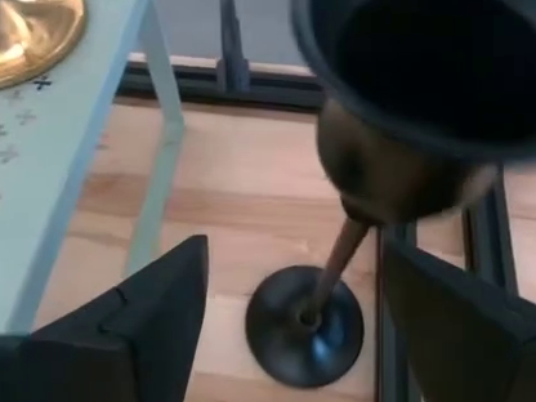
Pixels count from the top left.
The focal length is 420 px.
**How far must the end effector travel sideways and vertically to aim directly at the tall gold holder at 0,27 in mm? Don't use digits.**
One hundred four millimetres left and fifty-five millimetres up.

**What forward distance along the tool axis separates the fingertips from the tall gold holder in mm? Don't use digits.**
Sixty-six millimetres.

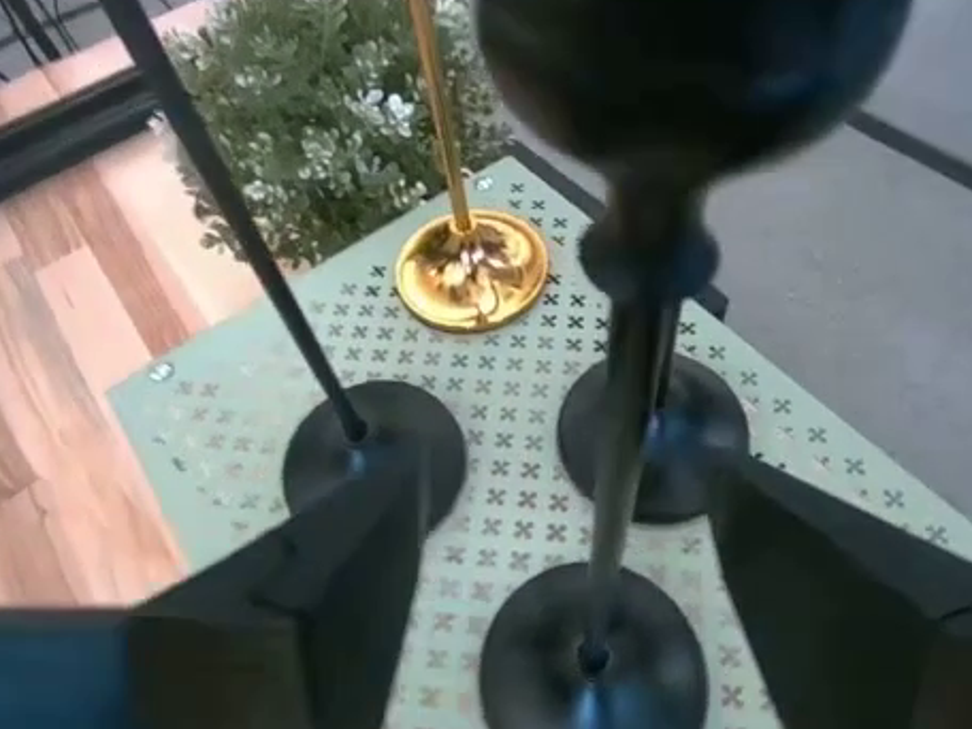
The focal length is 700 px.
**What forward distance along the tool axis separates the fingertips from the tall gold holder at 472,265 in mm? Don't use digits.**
One hundred ninety millimetres.

